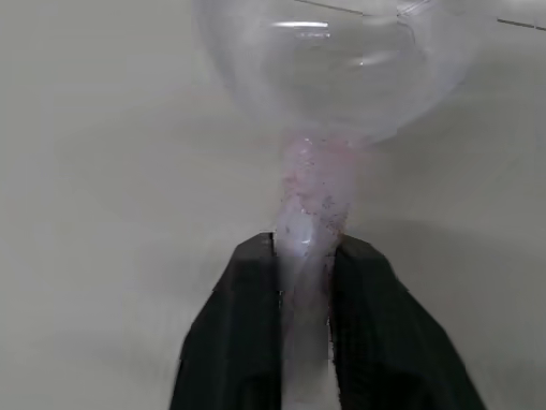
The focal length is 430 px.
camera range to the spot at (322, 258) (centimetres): 8.4
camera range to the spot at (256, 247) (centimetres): 8.3
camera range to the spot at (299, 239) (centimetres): 8.3
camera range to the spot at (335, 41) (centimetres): 14.5
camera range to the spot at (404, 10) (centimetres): 14.4
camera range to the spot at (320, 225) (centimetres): 8.4
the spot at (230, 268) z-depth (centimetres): 7.6
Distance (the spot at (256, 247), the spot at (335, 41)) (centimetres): 9.3
